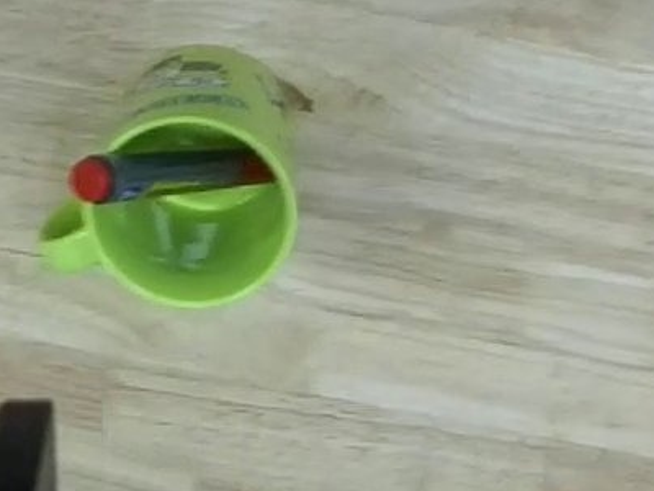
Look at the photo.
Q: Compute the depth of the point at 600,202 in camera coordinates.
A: Roughly 23.1 inches.
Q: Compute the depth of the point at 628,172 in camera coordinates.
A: Roughly 22.9 inches.
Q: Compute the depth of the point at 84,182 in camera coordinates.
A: Roughly 17.8 inches.
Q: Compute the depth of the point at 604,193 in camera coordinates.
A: Roughly 23.1 inches.
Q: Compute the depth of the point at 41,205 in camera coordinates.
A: Roughly 22.9 inches.
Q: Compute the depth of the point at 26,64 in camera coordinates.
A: Roughly 21.6 inches.
